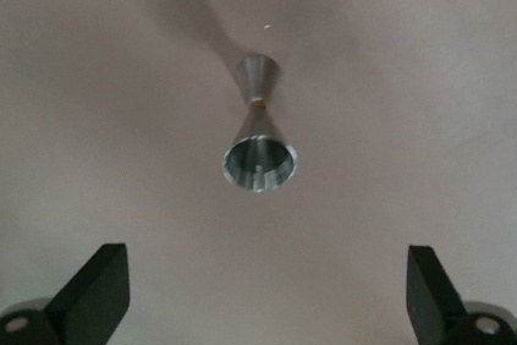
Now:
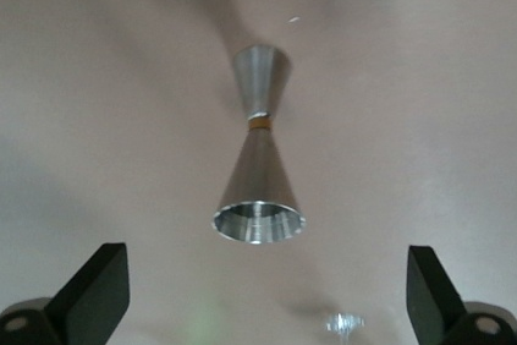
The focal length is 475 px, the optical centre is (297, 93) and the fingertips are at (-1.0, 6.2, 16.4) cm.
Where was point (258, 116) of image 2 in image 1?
[255, 100]
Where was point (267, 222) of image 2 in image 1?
[271, 175]
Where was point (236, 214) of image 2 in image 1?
[240, 169]
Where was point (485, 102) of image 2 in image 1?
[454, 61]
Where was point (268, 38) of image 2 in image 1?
[254, 48]
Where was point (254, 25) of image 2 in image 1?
[240, 38]
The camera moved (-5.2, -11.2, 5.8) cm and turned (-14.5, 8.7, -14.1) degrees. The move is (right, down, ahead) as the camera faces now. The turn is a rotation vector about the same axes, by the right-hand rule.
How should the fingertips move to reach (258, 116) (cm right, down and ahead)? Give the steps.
Match in image 1: (255, 100)
Lens distortion: small
With the camera's turn undone = (255, 100) rotated by (14.5, -8.7, 14.1) degrees = (193, -43)
Shift in y = -43 − 116 = -159 px
Pixels from centre = -43 − 93 = -136 px
Depth = (focal length × move down − pixels from centre × move ahead) / shift = (475 × (-11.2) − (-136) × 5.8) / (-159) = (-5320 − (-788.8)) / (-159) = -4531.2 / (-159) = 28.5 cm
Right of the camera = (x − centre x) × depth / focal length = (258 − 297) × 28.5 / 475 = -2.3 cm
Down from the camera = (y − centre y) × depth / focal length = (116 − 93) × 28.5 / 475 = 1.4 cm
Offset = (right, down, depth) − fingertips = (-2.3, 1.4, 28.5) − (-1.0, 6.2, 16.4) = (-1.3, -4.8, 12.1) cm
Would closing now pinch that exact spot? no
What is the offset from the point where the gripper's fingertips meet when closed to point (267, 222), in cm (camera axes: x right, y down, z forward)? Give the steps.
Match in image 1: (271, 175)
Lens distortion: small
With the camera's turn undone = (271, 175) rotated by (14.5, -8.7, 14.1) degrees = (194, 37)
Shift in y = 37 − 222 = -185 px
Pixels from centre = 37 − 93 = -56 px
Depth = (focal length × move down − pixels from centre × move ahead) / shift = (475 × (-11.2) − (-56) × 5.8) / (-185) = (-5320 − (-324.8)) / (-185) = -4995.2 / (-185) = 27.0 cm
Right of the camera = (x − centre x) × depth / focal length = (267 − 297) × 27.0 / 475 = -1.7 cm
Down from the camera = (y − centre y) × depth / focal length = (222 − 93) × 27.0 / 475 = 7.3 cm
Offset = (right, down, depth) − fingertips = (-1.7, 7.3, 27.0) − (-1.0, 6.2, 16.4) = (-0.7, 1.1, 10.6) cm
Would closing now pinch that exact spot? no
